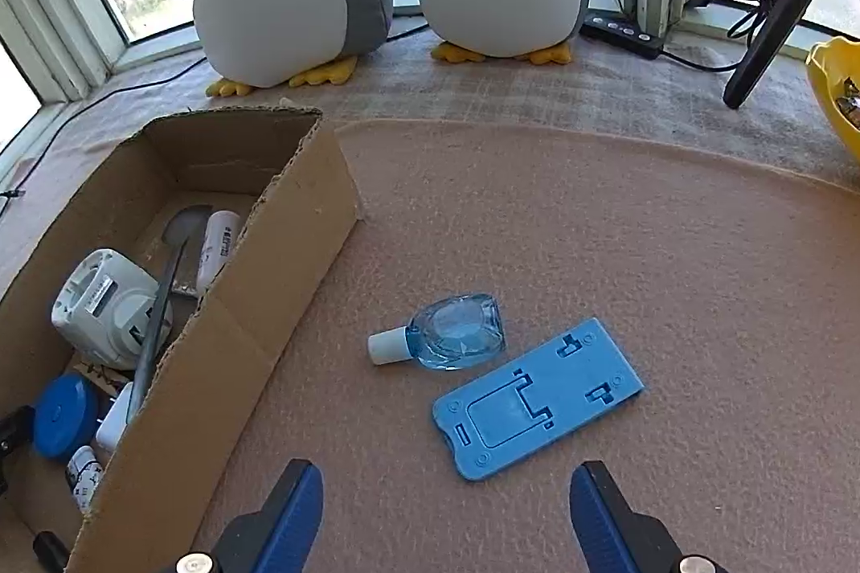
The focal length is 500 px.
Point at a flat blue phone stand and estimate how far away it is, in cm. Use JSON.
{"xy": [535, 402], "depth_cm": 18.5}
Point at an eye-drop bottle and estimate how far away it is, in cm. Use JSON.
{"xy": [451, 333], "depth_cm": 20.0}
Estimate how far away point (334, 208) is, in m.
0.227
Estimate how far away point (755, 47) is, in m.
0.234
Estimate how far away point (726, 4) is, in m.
0.304
